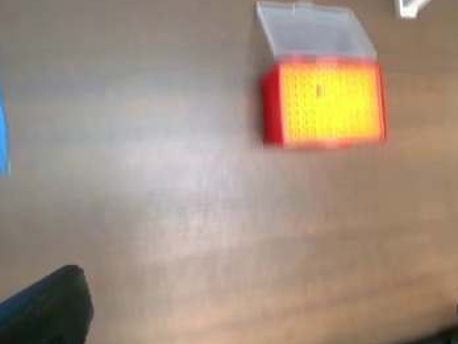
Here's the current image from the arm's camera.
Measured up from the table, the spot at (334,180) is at 0 centimeters.
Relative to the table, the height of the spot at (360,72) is 6 centimeters.
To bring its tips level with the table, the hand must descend 36 centimeters.
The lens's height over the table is 45 centimeters.
